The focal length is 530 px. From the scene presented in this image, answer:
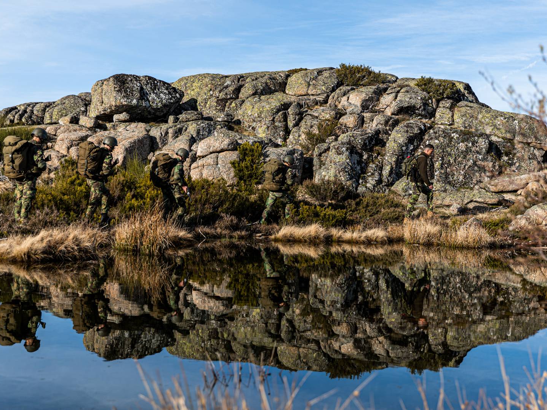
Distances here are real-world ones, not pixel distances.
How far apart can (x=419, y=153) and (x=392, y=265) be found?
7526mm

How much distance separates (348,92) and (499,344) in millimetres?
26510

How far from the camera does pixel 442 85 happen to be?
29418 millimetres

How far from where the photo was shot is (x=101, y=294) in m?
7.56

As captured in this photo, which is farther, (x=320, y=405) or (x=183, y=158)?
(x=183, y=158)

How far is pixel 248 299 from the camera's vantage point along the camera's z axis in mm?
7528

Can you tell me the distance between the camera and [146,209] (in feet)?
47.1

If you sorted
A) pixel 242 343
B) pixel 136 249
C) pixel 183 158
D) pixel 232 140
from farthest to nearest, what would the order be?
1. pixel 232 140
2. pixel 183 158
3. pixel 136 249
4. pixel 242 343

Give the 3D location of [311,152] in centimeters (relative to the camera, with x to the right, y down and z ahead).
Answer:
(183, -253, 2519)

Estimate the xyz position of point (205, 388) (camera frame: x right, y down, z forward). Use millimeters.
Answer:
(-504, 1355, 3914)

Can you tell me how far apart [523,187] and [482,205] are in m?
1.96

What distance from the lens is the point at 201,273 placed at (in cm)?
965

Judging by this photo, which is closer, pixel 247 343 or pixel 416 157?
pixel 247 343

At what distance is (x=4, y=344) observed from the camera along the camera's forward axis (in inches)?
208

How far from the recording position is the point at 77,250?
11158 mm

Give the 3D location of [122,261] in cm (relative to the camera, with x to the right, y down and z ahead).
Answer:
(-308, 116, 1090)

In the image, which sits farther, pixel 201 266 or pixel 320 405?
pixel 201 266

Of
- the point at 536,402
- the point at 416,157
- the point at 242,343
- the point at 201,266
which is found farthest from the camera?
the point at 416,157

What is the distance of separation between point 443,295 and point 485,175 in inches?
671

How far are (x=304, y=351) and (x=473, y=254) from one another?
987 centimetres

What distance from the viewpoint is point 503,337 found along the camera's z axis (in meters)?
5.75

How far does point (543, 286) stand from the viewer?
896cm

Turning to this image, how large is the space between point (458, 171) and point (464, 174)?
284mm
